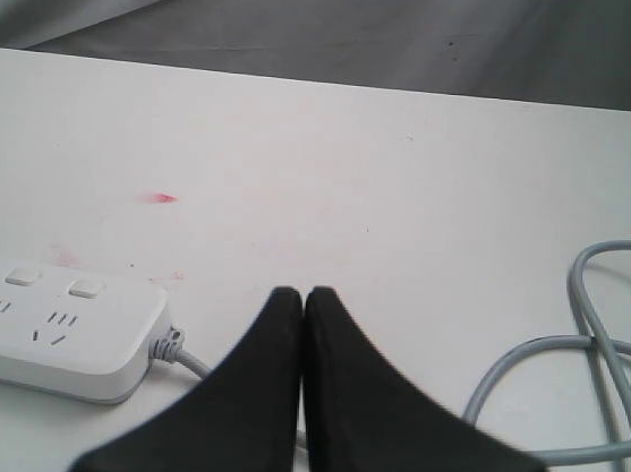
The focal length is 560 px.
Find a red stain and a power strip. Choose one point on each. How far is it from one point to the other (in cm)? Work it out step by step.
Red stain: pixel (154, 197), depth ≈ 47.2 cm
Power strip: pixel (66, 331), depth ≈ 30.7 cm
Offset across the image ≈ 7.5 cm
Depth offset = 47.2 − 30.7 = 16.5 cm
Distance = √(offset across the image² + depth offset²) = √(7.5² + 16.5²) = 18.1 cm
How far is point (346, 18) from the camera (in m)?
1.148
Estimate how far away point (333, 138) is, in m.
0.568
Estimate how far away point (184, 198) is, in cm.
47.2
